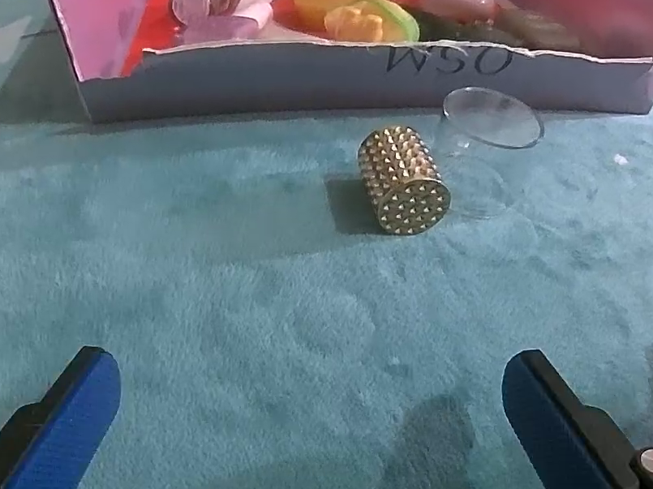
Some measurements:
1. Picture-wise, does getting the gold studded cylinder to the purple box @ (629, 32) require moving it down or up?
Up.
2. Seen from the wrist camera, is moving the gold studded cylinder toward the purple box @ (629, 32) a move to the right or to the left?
Right.
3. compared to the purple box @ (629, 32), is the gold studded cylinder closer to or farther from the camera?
Closer.
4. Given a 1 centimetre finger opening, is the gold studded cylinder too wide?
Yes.
